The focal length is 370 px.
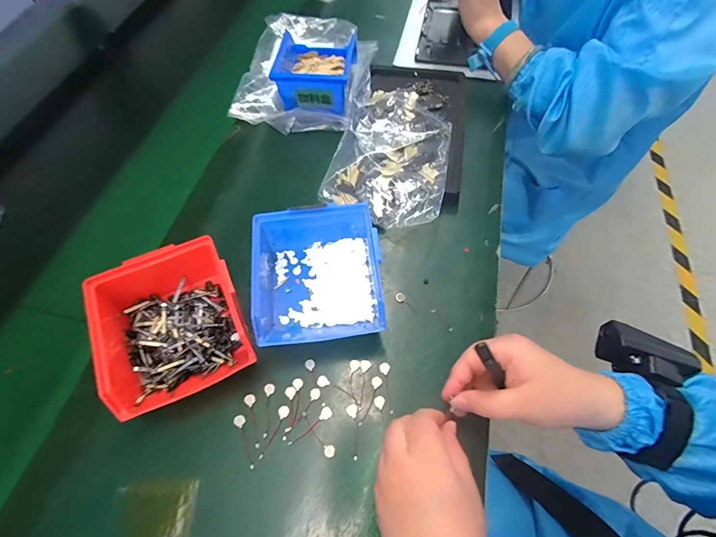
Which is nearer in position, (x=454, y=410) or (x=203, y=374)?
(x=454, y=410)

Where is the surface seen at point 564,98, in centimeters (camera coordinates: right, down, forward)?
(26.3, -21.7, 46.7)

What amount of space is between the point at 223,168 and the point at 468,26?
1.345 feet

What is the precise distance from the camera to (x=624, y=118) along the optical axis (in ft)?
1.542

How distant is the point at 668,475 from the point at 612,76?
0.410 meters

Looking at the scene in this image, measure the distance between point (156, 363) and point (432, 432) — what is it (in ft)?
0.879

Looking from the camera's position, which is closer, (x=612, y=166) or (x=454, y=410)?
(x=454, y=410)

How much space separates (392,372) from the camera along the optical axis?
36.4 cm

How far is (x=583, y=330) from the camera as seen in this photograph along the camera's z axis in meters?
1.066

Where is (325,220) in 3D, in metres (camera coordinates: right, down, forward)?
(-0.036, -0.053, 0.401)

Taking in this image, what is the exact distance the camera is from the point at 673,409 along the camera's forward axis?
0.890 ft

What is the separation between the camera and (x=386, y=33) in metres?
0.671

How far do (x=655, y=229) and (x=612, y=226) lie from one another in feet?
0.491

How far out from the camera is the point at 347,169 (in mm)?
461

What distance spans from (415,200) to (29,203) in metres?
0.801

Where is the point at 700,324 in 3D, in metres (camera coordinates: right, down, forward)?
(0.983, 0.160, 1.053)

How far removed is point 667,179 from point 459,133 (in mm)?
1447

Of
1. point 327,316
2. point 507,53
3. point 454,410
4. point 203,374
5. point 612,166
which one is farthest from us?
point 612,166

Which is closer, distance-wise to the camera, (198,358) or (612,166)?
(198,358)

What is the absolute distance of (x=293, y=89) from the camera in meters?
0.507

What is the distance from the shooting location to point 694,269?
113.5 centimetres

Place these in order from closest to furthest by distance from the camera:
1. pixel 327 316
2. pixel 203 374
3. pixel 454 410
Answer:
pixel 454 410
pixel 203 374
pixel 327 316

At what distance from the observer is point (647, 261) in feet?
3.796
